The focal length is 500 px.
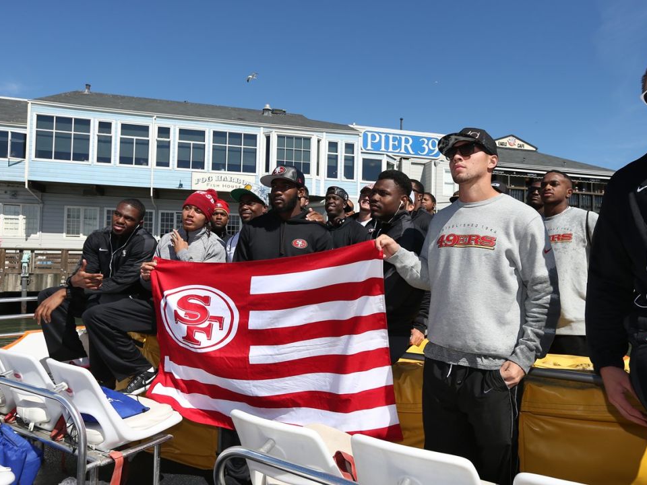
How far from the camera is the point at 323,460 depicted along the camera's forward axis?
2.07m

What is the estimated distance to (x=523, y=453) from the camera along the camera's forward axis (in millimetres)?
2409

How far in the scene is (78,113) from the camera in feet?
78.0

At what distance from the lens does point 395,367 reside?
311 cm

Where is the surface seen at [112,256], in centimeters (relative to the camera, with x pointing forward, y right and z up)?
(481, -198, -13)

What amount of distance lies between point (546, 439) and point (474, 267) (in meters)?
0.90

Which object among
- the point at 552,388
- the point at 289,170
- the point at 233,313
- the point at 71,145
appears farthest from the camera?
the point at 71,145

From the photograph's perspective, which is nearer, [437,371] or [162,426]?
[437,371]

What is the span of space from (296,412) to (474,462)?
123 cm

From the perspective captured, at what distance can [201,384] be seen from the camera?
3639 millimetres

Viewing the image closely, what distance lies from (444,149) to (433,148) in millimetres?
25763

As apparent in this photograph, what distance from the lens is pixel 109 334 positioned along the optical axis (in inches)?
166

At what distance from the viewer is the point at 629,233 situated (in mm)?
1783

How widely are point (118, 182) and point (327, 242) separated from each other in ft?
72.8

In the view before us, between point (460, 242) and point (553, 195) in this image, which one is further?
point (553, 195)

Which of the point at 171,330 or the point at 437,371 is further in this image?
the point at 171,330

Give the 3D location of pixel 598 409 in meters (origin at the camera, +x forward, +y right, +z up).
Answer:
(2.19, 1.24, -0.76)

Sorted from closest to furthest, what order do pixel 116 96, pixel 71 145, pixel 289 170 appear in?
pixel 289 170 → pixel 71 145 → pixel 116 96

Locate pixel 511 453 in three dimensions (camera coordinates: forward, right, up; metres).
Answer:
(2.39, 0.92, -1.03)

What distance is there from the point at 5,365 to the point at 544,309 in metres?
3.55

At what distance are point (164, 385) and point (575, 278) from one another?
333 cm

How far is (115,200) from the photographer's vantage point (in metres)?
25.4

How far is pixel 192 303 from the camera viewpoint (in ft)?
12.3
